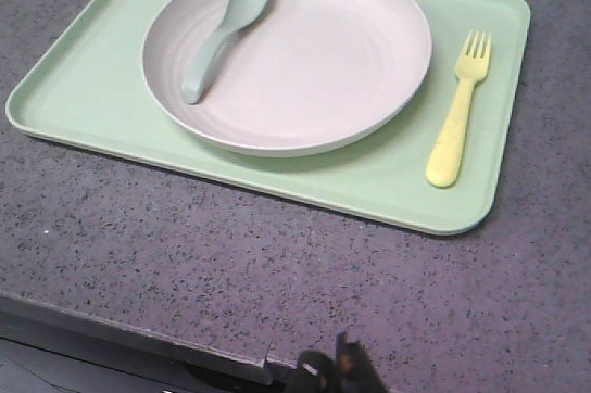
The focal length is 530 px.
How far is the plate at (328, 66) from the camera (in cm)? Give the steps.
True span ≈ 21.0 cm
Edge pixels: (145, 75), (424, 75)
Span in pixels = 424 - 145 = 279 px
Distance = focal length · true span / span in pixels = 530 · 21.0 / 279 = 39.9 cm
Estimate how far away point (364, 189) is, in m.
0.38
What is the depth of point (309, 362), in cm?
10.6
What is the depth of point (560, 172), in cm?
38.3
